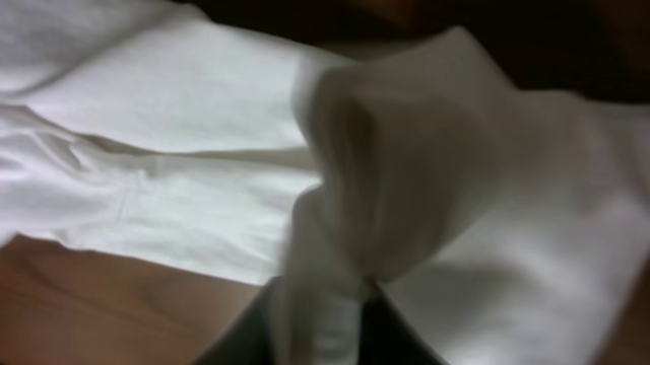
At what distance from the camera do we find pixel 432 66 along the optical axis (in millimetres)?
140

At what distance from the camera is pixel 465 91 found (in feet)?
0.469

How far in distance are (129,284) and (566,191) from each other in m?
0.281

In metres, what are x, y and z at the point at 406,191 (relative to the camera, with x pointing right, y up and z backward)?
(0.043, -0.005, -0.168)

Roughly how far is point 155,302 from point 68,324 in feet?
0.311

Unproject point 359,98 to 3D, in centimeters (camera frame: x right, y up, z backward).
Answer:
(1.7, 3.7, -14.7)

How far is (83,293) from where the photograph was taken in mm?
251

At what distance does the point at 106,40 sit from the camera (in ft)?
0.444

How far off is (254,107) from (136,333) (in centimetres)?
22.9

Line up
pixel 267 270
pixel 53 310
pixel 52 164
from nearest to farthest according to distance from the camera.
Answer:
pixel 52 164 → pixel 267 270 → pixel 53 310

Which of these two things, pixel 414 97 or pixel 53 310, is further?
pixel 53 310

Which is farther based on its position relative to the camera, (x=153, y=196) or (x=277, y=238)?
(x=277, y=238)

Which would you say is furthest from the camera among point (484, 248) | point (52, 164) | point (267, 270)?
point (267, 270)

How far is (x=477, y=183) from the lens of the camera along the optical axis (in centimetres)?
16.3

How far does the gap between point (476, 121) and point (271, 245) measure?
12.9 cm

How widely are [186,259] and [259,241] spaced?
0.181 ft

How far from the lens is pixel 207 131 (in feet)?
0.493

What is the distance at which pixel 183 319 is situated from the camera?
0.819 ft

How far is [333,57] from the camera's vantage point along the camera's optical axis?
0.143 m

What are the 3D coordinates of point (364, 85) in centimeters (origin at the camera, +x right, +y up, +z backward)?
(1.9, 4.2, -14.5)

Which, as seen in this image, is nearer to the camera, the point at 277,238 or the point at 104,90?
the point at 104,90

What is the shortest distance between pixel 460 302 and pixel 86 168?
8.56 inches

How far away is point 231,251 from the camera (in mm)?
203
